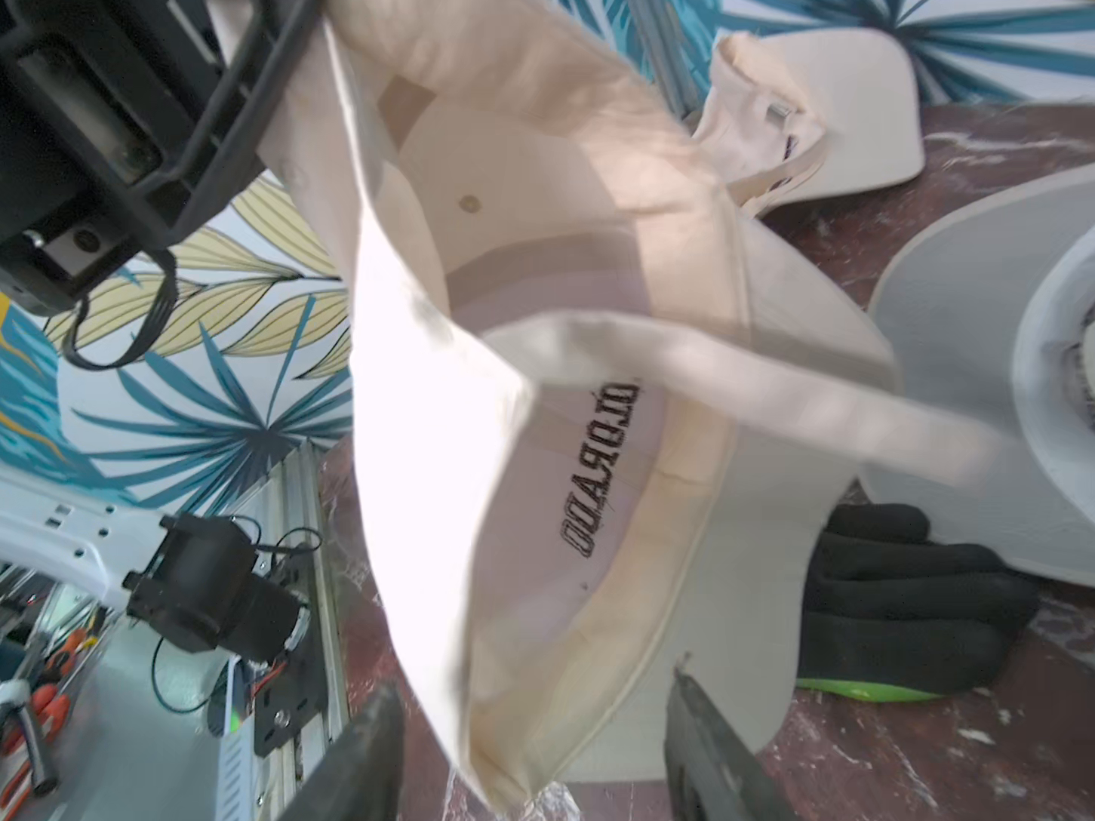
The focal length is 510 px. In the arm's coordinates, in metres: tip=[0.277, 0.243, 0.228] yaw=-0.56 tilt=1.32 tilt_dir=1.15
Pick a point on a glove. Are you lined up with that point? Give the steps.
Glove: pixel (918, 612)
Where the gripper would land if it went straight down: below the image
Gap right in the image ≈ 0.100 m
Gap up in the image ≈ 0.082 m
Image right, in the arm's axes = (cos(yaw), sin(yaw)) = (cos(-0.56), sin(-0.56)) = (0.847, -0.531)
Image up, in the arm's axes = (-sin(yaw), cos(yaw)) = (0.531, 0.847)
Move = gap right × image right + gap up × image up = 0.100 × (0.847, -0.531) + 0.082 × (0.531, 0.847) = (0.128, 0.016) m
Target = tip + move = (0.277, 0.243) + (0.128, 0.016) = (0.405, 0.259) m
Length of the move = √(0.128² + 0.016²) = 0.129 m
Lined up (within 0.02 m)? 0.129 ≥ 0.02, so no
